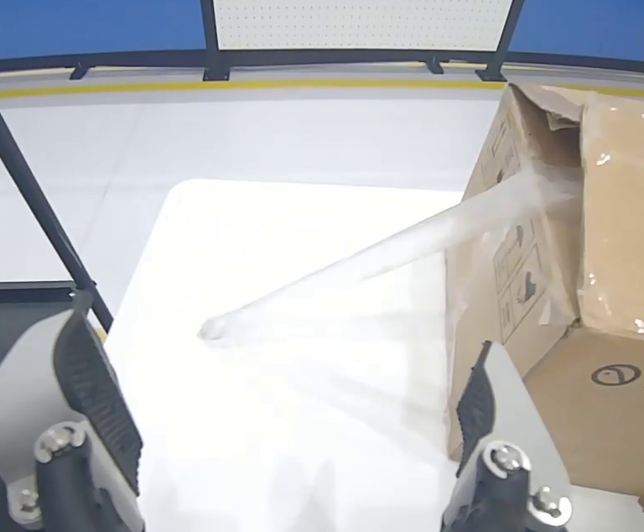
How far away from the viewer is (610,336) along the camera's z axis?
0.536 feet

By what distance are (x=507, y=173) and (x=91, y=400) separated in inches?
11.50

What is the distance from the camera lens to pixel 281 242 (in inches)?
16.97

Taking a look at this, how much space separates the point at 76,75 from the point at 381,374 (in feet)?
8.306

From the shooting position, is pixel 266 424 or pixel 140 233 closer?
pixel 266 424

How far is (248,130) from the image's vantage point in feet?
6.169

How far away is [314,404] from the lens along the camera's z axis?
0.304 metres

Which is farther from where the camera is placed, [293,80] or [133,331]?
[293,80]

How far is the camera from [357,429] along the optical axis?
0.960ft

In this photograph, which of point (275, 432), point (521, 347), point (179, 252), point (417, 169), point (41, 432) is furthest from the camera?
point (417, 169)

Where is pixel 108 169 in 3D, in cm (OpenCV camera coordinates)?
(-85.4, -39.4, 157.8)

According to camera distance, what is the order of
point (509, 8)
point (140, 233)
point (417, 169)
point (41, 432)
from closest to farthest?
point (41, 432) < point (140, 233) < point (417, 169) < point (509, 8)

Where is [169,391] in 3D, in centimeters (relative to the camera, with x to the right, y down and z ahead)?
(-12.1, 10.0, 30.0)

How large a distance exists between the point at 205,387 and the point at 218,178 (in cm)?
140.0

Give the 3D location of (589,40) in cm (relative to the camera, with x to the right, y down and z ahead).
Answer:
(138.8, -116.9, 229.1)

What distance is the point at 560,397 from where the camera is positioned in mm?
198

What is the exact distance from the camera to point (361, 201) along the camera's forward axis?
0.488 m

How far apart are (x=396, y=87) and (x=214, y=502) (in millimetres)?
2322

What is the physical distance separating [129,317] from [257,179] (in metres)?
1.329

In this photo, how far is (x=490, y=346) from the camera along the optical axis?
0.405 ft

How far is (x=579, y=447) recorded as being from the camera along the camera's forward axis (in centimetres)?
23.1

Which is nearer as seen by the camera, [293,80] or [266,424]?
[266,424]

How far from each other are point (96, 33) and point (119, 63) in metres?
0.163
